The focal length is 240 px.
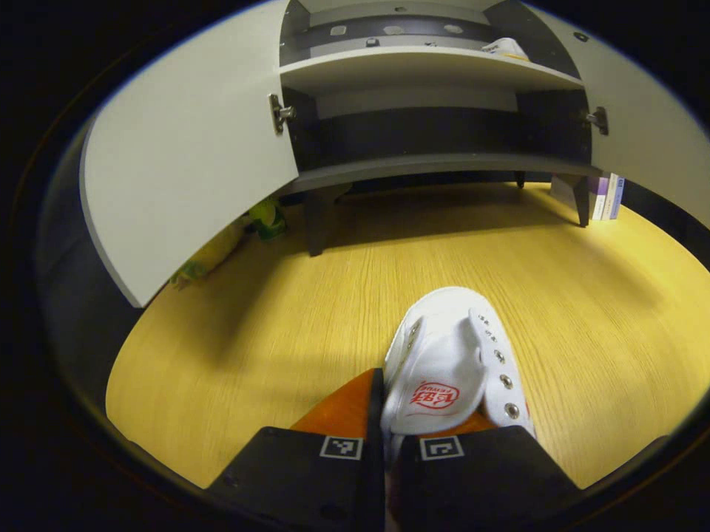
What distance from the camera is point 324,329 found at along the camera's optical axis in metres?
0.229

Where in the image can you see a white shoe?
(452,347)

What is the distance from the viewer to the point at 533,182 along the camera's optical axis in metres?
0.462

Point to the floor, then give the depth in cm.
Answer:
[333, 295], 27.0 cm

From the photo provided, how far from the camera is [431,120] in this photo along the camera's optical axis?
407 mm

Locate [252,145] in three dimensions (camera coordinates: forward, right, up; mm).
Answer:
(183, -102, 128)

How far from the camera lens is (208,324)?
0.895ft

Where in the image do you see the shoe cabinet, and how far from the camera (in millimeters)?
(429, 164), 238 millimeters

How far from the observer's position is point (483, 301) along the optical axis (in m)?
0.180

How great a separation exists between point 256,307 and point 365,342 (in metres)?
0.157

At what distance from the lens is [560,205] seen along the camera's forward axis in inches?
13.48

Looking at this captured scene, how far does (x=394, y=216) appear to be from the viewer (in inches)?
16.12

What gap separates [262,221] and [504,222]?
42.8 cm

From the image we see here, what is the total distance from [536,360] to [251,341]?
28.1 centimetres

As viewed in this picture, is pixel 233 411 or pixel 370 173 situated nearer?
pixel 233 411

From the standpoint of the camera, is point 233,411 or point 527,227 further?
point 527,227

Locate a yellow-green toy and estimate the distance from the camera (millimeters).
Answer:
[214,253], 374 millimeters

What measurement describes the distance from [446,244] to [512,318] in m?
0.155

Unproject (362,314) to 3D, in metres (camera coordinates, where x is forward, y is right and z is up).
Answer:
(0.236, 0.007, -0.056)

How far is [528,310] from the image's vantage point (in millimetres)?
181
